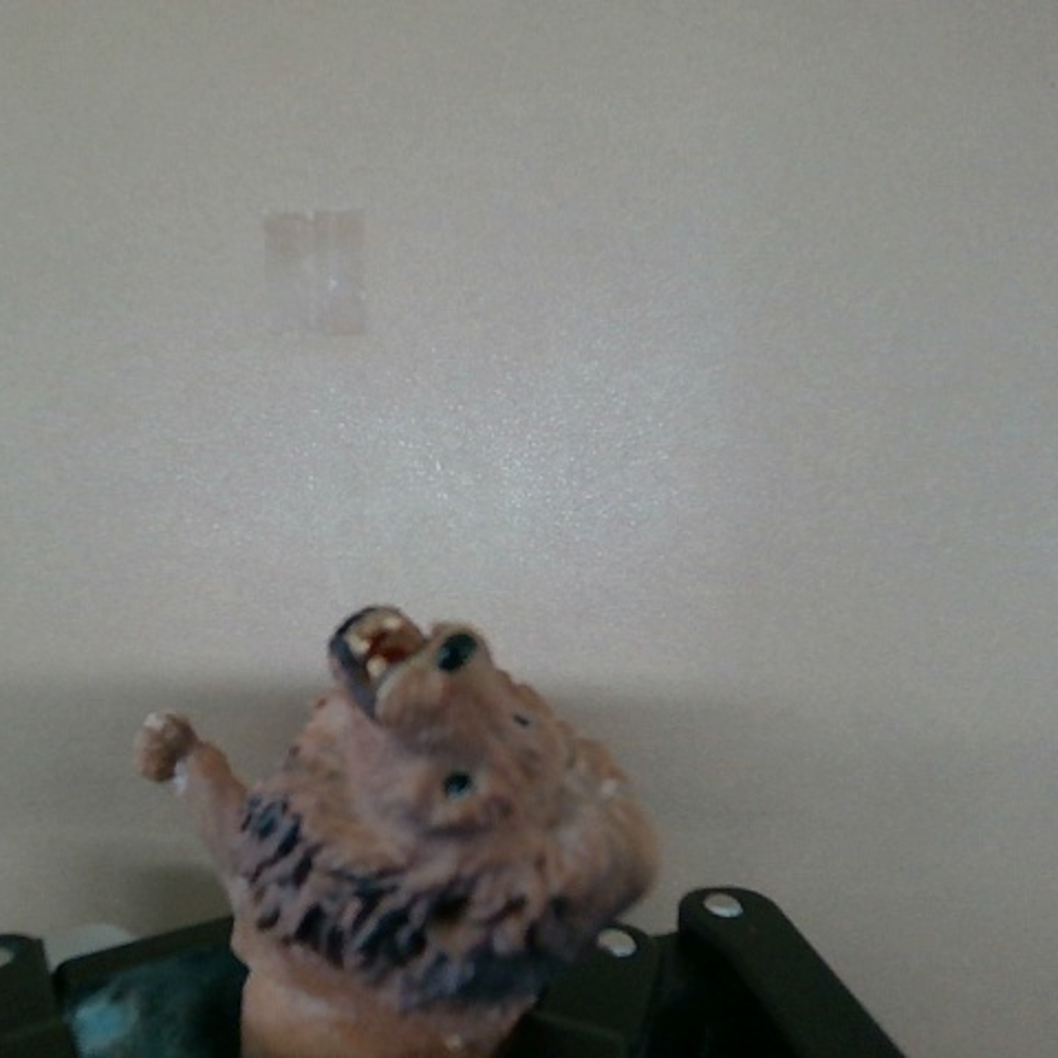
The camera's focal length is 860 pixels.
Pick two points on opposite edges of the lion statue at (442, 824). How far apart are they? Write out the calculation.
True span ~ 4.2 cm
Endpoints: (231, 930), (600, 746)
Span in pixels = sqrt((600 - 231)**2 + (930 - 746)**2) = 412 px
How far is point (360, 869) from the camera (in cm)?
7.7
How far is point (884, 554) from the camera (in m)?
0.185
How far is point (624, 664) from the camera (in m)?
0.186
